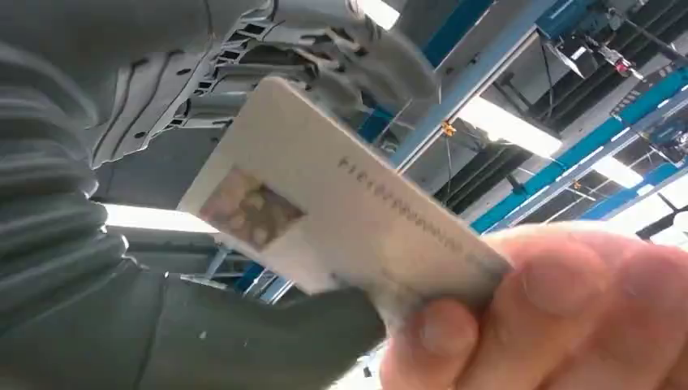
The camera sees pixel (479, 210) at a depth of 3.8 metres.
